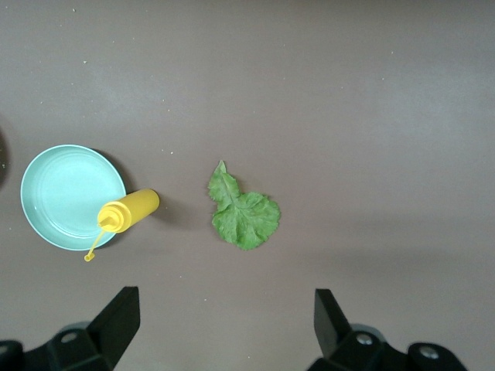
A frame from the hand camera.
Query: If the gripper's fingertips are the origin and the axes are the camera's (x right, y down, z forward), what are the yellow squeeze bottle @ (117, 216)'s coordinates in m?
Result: (-0.173, -0.019, 0.253)
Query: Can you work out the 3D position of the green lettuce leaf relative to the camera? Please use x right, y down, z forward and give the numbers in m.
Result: (-0.006, 0.058, 0.555)
